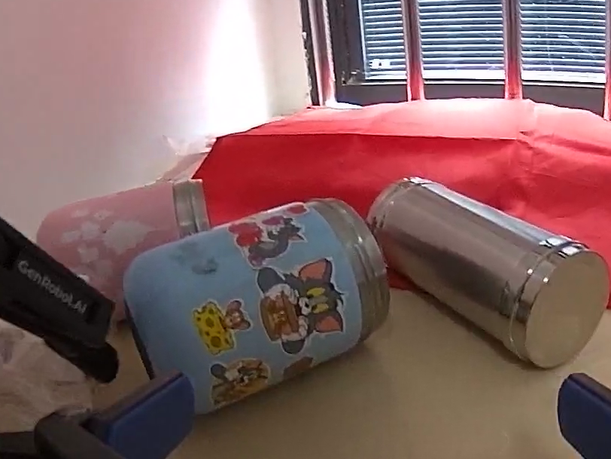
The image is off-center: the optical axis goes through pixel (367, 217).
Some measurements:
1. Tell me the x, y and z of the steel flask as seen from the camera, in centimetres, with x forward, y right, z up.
(27.1, 5.4, -1.3)
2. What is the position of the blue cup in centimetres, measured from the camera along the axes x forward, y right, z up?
(23.4, -5.2, -2.1)
